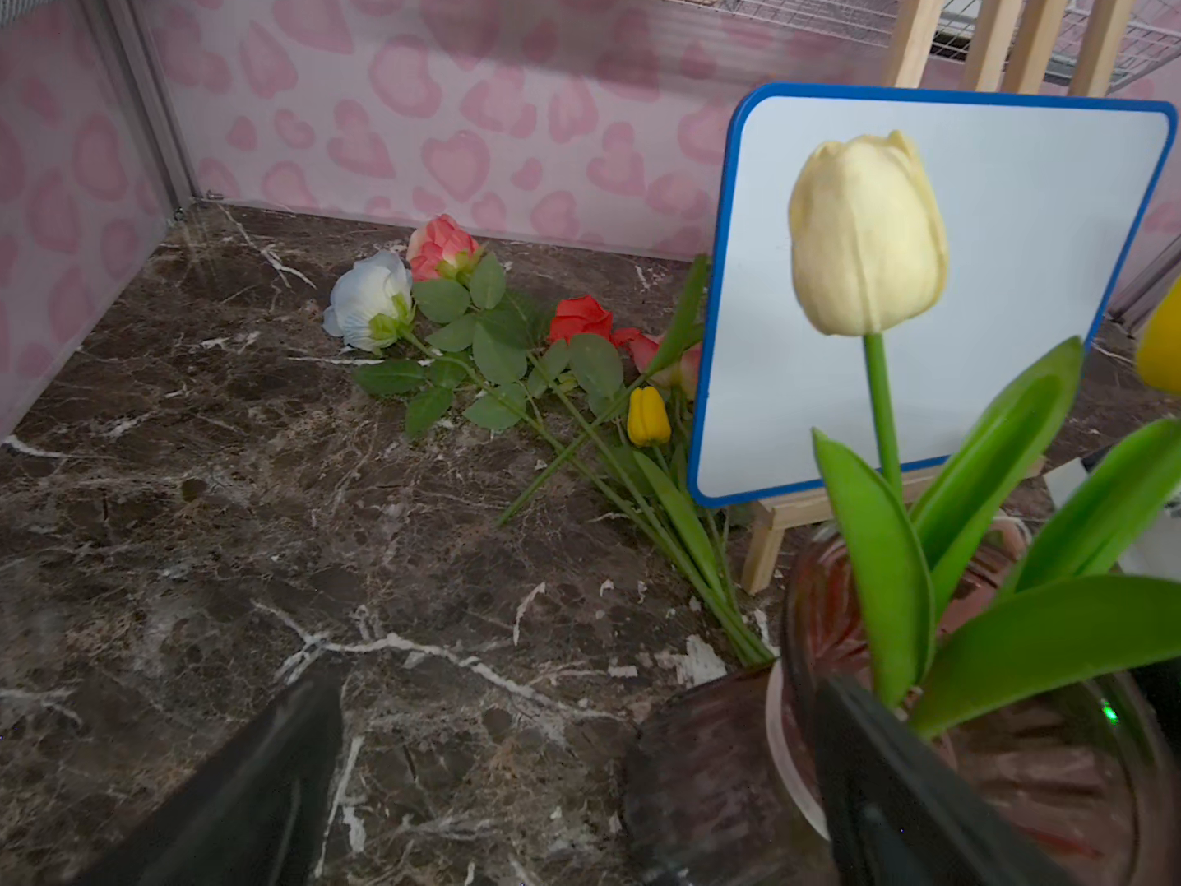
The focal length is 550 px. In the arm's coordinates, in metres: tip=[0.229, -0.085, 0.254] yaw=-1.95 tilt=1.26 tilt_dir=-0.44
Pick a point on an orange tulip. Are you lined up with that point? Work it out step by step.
Orange tulip: pixel (650, 417)
Going straight down, the gripper lands at: (472, 879)
Error right in the picture ≈ 0.101 m
Error up in the picture ≈ 0.262 m
Picture right, in the arm's axes = (cos(yaw), sin(yaw)) = (cos(-1.95), sin(-1.95)) = (-0.370, -0.929)
Picture up, in the arm's axes = (-sin(yaw), cos(yaw)) = (0.929, -0.370)
Move = error right × picture right + error up × picture up = 0.101 × (-0.370, -0.929) + 0.262 × (0.929, -0.370) = (0.206, -0.191) m
New position = tip + move = (0.229, -0.085) + (0.206, -0.191) = (0.435, -0.276) m
Length of the move = √(0.206² + (-0.191)²) = 0.281 m
Lined up (within 0.02 m)? 0.281 ≥ 0.02, so no
